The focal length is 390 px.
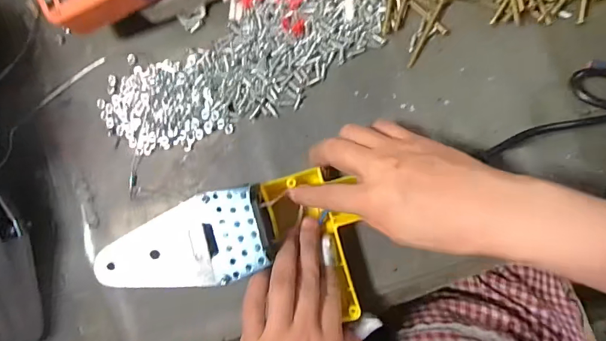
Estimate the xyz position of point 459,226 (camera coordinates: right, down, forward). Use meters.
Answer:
(0.091, 0.033, 0.229)

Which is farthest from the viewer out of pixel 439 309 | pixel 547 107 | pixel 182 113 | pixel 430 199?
pixel 439 309

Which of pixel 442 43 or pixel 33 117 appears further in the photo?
pixel 33 117

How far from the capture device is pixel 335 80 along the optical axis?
31.9cm

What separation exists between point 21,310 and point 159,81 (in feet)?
0.746

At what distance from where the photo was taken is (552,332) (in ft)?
1.246

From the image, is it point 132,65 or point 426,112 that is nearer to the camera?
point 426,112

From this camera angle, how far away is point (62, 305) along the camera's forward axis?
347 millimetres

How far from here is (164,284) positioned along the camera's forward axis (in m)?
0.300

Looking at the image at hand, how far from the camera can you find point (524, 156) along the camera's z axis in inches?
11.67

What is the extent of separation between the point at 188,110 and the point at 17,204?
0.171m

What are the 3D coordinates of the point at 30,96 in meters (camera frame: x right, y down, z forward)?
(-0.245, -0.066, 0.355)

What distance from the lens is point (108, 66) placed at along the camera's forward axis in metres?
0.344

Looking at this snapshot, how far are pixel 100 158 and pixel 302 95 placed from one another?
18.6 cm

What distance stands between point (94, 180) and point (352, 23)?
0.844ft

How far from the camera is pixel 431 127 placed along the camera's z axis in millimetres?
308

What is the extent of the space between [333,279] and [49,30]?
0.331 m

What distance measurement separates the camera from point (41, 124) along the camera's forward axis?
13.83 inches

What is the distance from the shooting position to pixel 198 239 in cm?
30.0

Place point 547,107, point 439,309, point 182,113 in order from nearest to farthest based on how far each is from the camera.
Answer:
1. point 547,107
2. point 182,113
3. point 439,309

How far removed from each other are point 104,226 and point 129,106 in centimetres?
10.6

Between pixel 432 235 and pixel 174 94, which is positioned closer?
pixel 432 235

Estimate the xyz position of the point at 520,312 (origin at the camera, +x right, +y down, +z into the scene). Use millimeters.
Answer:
(218, 143, 395)
